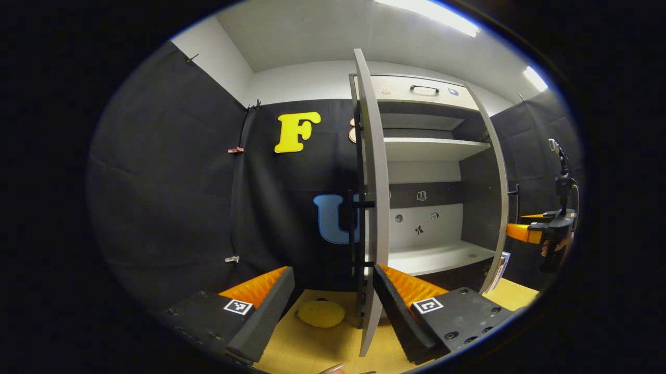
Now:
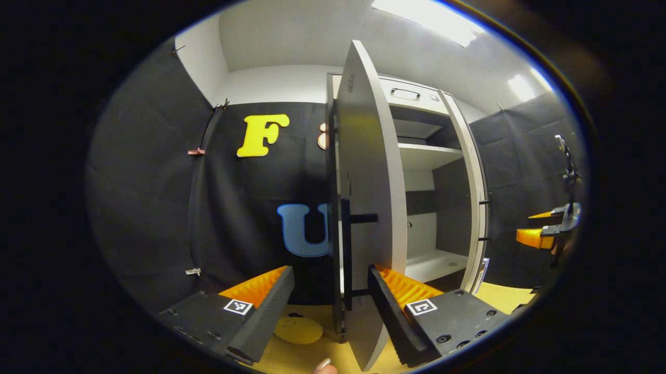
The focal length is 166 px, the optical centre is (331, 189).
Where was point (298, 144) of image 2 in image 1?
[331, 139]
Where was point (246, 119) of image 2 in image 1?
[280, 118]
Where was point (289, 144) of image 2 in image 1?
[322, 139]
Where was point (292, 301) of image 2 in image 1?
[322, 286]
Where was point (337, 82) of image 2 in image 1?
[356, 83]
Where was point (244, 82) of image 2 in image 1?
[271, 82]
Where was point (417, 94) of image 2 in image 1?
[436, 90]
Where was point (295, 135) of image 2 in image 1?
[327, 131]
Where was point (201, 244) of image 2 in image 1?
[241, 233]
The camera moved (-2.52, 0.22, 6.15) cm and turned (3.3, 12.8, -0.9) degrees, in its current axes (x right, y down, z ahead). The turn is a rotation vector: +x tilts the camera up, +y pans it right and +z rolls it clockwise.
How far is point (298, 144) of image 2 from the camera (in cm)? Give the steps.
Match in image 1: (331, 139)
Lens distortion: too large to triangulate
Depth ≈ 90.5 cm
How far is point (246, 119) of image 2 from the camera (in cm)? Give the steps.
Match in image 1: (280, 118)
Lens distortion: too large to triangulate
Depth ≈ 85.6 cm
